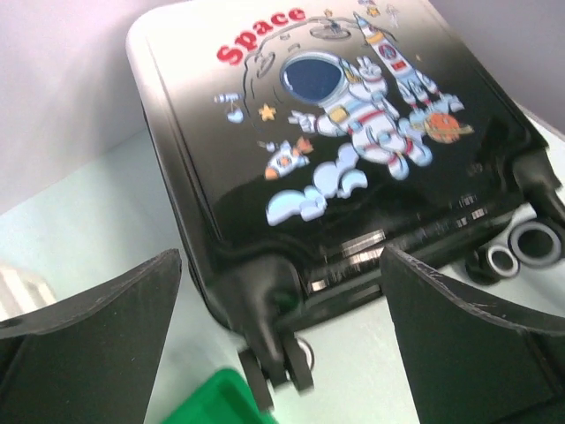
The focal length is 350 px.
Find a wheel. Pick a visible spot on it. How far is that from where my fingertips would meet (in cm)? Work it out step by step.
Where the fingertips would meet: at (277, 252), depth ≈ 14.9 cm
Wheel: at (297, 359), depth ≈ 28.4 cm
Forward = object depth − fingertip depth = 28.4 − 14.9 = 13.5 cm
Right of the fingertips ≈ 1.4 cm
Down from the fingertips ≈ 10.6 cm
Straight-line distance = √(forward² + right² + down²) = √(13.5² + 1.4² + 10.6²) = 17.2 cm
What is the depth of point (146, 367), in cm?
11.2
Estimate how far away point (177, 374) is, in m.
0.445
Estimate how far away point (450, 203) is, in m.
0.324
